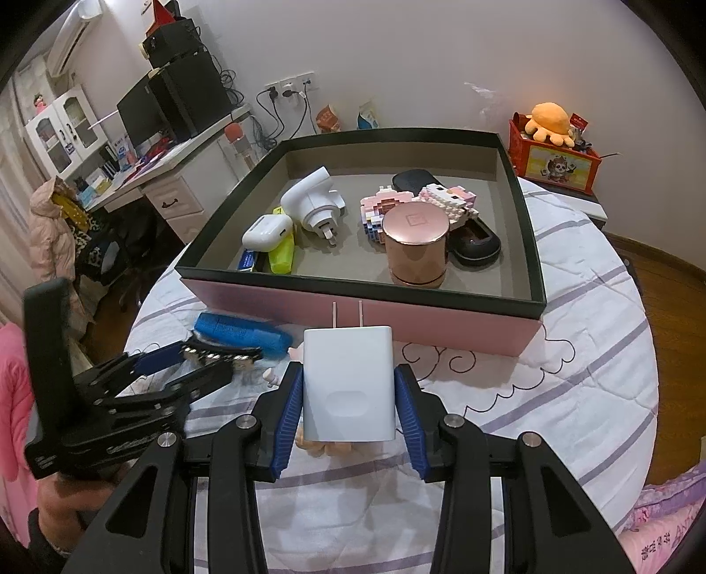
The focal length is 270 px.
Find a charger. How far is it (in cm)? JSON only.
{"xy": [349, 363], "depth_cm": 11.1}
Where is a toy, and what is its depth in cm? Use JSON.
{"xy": [373, 208], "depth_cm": 23.0}
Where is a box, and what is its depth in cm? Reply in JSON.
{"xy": [486, 309], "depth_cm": 13.1}
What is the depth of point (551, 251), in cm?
19.3
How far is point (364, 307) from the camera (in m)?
0.164
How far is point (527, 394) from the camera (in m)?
0.141
